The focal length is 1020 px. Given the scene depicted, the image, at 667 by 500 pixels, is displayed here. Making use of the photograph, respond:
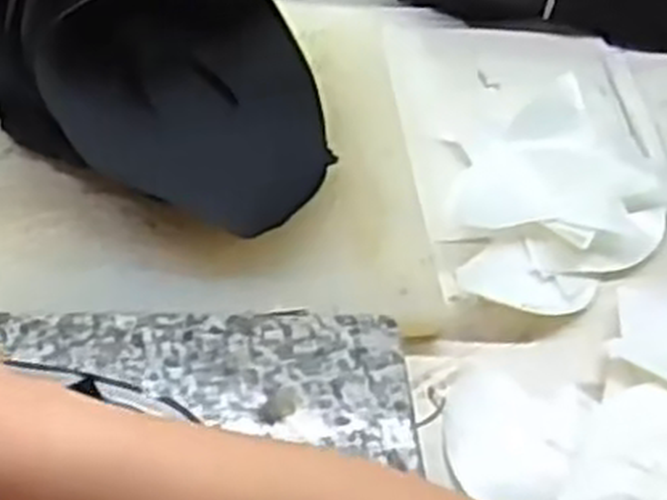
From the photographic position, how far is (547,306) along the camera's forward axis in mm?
579

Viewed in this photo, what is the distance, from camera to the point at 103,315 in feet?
1.725

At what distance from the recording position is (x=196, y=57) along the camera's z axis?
2.060 ft

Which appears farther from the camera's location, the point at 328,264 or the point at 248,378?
the point at 328,264

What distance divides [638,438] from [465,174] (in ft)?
0.662

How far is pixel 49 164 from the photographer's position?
23.14 inches

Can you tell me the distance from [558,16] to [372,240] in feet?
0.951

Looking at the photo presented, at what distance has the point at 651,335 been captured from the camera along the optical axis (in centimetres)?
57.0

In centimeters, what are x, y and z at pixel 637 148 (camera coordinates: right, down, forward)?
(20.5, -7.0, 70.2)

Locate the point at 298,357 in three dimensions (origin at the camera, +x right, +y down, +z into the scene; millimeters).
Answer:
(-19, 54, 526)

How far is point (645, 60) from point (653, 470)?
368 mm

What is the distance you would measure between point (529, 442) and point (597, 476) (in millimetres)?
36

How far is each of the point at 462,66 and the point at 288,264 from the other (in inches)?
9.72

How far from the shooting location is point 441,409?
54.5cm

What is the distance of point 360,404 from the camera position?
20.12 inches

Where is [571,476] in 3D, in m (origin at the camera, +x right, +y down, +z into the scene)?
(0.113, 0.107, 0.511)

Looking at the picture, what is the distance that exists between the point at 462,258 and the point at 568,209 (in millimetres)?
72

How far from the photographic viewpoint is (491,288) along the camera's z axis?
583mm

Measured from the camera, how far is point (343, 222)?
590mm
